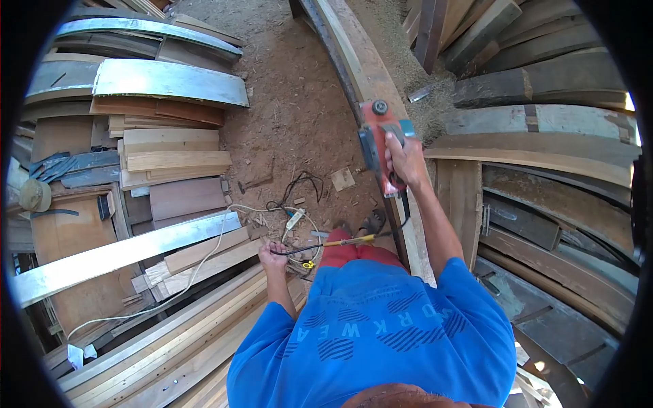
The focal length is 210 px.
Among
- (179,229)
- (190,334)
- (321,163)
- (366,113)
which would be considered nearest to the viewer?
(366,113)

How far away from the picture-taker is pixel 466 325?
0.623ft

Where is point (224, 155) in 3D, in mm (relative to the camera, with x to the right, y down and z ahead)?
(-758, -388, 1393)

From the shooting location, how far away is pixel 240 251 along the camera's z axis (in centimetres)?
126.8

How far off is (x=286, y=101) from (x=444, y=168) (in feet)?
3.684

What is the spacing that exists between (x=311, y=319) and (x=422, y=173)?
361 millimetres

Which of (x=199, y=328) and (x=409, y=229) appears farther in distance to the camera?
(x=199, y=328)

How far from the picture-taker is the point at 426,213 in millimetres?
410

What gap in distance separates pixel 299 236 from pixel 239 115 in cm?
99.2

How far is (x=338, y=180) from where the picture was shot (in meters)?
1.351

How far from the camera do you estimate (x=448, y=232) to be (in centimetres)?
38.5

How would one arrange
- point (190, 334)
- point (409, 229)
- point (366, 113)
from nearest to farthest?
point (366, 113) < point (409, 229) < point (190, 334)

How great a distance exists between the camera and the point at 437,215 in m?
0.394

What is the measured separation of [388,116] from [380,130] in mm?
55

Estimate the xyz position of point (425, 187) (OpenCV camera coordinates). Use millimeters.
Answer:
(207, -43, 405)

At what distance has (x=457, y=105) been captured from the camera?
0.823 meters

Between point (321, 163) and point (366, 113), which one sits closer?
point (366, 113)

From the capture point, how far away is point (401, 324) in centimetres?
25.0

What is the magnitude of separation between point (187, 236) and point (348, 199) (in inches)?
41.61

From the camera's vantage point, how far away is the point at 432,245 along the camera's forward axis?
1.351ft

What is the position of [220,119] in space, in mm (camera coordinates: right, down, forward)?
(-805, -670, 1349)

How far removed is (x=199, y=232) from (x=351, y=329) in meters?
1.238

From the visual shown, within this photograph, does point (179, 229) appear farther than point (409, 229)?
Yes
